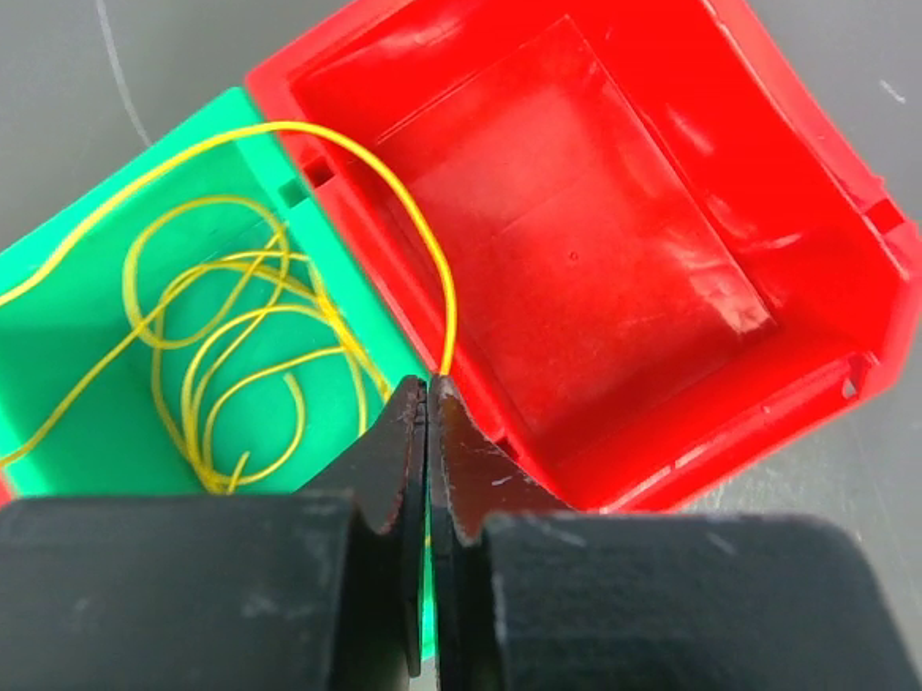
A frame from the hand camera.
Relative to my fingers, the green plastic bin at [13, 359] is on my left.
The approach depth from the fingertips to the green plastic bin is about 3.3 centimetres.
